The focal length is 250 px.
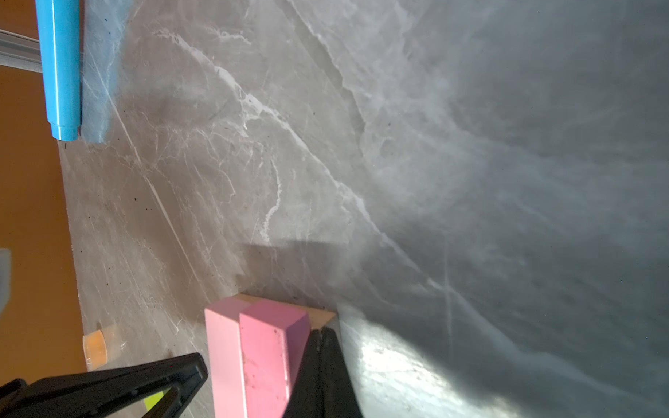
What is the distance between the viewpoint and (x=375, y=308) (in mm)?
103

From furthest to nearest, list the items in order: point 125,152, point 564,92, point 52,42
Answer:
point 52,42 > point 125,152 > point 564,92

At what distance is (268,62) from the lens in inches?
4.74

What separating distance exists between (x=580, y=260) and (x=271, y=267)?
0.122 meters

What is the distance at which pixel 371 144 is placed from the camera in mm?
96

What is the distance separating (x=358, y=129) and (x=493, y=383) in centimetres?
9.3

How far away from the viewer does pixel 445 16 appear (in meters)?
0.078

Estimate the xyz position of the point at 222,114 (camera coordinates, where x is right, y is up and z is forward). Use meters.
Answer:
(-0.069, 0.054, 0.145)

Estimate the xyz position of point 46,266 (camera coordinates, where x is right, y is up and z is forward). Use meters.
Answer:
(-0.541, -0.101, 0.435)

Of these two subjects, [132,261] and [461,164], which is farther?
[132,261]

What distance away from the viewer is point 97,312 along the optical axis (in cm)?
38.1

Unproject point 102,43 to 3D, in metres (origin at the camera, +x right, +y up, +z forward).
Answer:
(-0.252, 0.167, 0.248)

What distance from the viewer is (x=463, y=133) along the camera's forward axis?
79mm

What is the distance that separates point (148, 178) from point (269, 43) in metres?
0.174

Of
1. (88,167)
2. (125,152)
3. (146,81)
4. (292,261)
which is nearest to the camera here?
(292,261)

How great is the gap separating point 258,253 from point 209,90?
0.331 ft

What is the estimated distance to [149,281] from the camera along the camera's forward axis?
9.37 inches

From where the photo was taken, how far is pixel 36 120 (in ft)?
1.401

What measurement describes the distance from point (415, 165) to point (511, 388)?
0.235 feet

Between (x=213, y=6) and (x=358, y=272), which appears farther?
(x=213, y=6)

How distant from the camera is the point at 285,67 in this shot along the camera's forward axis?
0.377ft

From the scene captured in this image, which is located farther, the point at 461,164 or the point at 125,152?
the point at 125,152

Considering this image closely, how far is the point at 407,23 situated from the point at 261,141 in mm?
83
